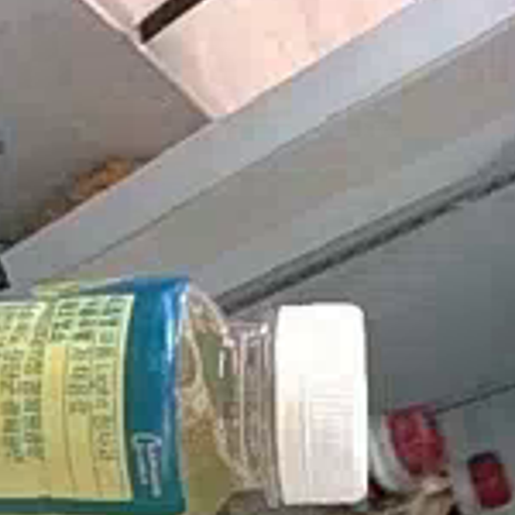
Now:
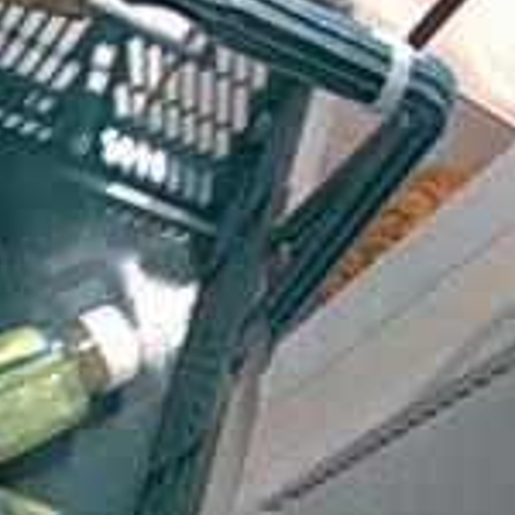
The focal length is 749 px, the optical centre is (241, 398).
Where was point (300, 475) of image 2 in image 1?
out of view
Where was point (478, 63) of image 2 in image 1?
[204, 69]
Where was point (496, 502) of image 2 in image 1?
hidden
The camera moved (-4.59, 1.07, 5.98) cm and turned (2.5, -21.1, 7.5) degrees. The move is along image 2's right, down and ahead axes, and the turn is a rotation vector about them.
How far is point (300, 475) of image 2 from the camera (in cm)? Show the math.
In image 1: out of view, so can't triangulate
Estimated depth ≈ 54.5 cm
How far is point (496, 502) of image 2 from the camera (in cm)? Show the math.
In image 1: hidden, so can't triangulate
Estimated depth ≈ 62.8 cm
